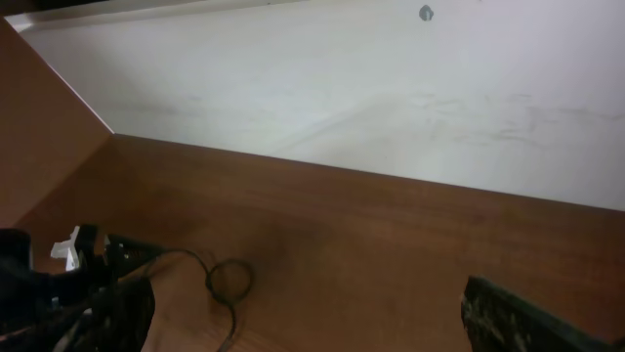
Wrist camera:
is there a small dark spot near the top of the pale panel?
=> yes, there's a small dark roundish spot near its top edge.
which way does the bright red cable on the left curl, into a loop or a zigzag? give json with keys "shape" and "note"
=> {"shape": "loop", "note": "the cable is dark, not bright red"}
quick check: the point at x=257, y=204 or the white wall at x=322, y=88 closer to cam?
=> The white wall at x=322, y=88
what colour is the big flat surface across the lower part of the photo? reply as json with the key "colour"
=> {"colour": "brown"}
What is the distance between the camera and the point at x=536, y=123? I need it in centimeters.
=> Approx. 46.2cm
Say which is nearer to the lens: the point at x=565, y=127 or the point at x=207, y=182.
=> The point at x=565, y=127
